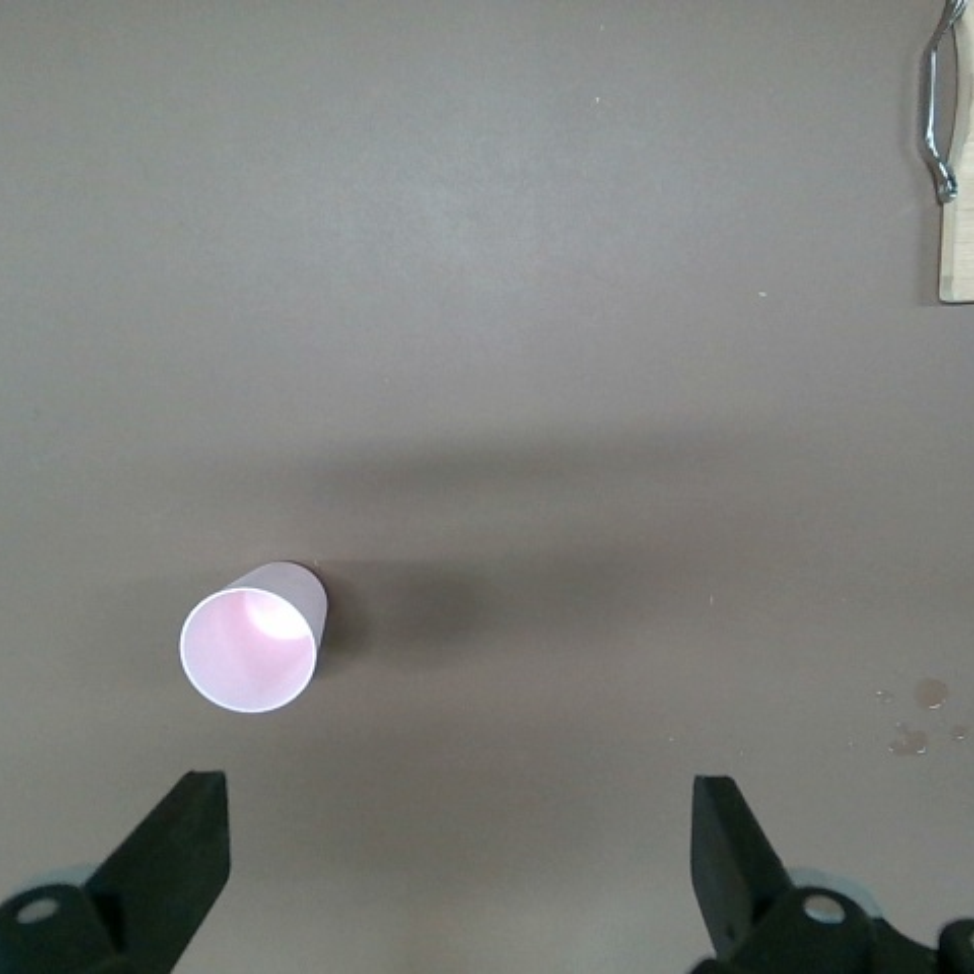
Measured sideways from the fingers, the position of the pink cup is 16 centimeters left.
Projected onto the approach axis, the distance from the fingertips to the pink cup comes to 33 centimeters.
